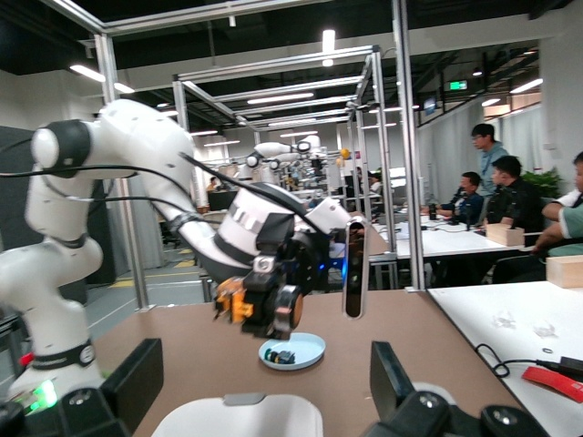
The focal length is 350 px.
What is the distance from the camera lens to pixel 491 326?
1024mm

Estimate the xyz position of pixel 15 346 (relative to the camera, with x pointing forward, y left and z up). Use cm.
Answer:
(154.8, 123.1, -56.0)

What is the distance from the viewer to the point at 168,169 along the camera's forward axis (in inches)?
21.29

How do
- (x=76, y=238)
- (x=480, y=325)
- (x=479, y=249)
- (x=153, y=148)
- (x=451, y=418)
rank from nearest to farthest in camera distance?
(x=451, y=418)
(x=153, y=148)
(x=76, y=238)
(x=480, y=325)
(x=479, y=249)

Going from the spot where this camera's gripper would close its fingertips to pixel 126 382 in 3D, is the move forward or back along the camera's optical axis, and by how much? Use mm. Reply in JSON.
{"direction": "back", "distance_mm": 47}

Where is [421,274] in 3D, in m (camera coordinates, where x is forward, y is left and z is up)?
(1.376, -0.499, -0.213)

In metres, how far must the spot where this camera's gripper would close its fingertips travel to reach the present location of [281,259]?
0.193

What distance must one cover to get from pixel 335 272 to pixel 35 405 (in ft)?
2.585

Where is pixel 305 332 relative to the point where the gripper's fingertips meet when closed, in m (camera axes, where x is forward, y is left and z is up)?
(0.948, -0.048, -0.296)

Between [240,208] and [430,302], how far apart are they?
105.0 centimetres

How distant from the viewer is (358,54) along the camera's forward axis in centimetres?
192.3

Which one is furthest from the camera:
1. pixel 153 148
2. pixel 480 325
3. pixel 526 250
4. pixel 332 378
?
pixel 526 250

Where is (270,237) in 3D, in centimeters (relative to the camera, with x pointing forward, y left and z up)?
(36.4, 2.4, -1.8)

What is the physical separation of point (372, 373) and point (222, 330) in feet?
3.688

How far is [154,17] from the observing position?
1334mm

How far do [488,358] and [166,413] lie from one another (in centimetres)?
77.3

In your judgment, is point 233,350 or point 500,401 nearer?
point 500,401

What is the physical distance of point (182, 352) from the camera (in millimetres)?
1051

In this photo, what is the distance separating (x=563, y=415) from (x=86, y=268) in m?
1.039

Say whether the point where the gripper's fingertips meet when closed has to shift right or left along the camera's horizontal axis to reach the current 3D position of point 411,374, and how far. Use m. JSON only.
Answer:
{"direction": "right", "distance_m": 0.287}

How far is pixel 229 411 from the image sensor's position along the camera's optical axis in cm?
51.7

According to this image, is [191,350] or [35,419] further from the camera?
[191,350]

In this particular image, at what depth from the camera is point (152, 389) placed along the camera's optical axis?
0.456 feet

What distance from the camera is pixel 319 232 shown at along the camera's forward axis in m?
0.384

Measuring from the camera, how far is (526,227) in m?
2.081

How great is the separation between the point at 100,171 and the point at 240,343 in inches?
26.71

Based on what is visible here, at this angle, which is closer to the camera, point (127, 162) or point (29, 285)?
point (127, 162)
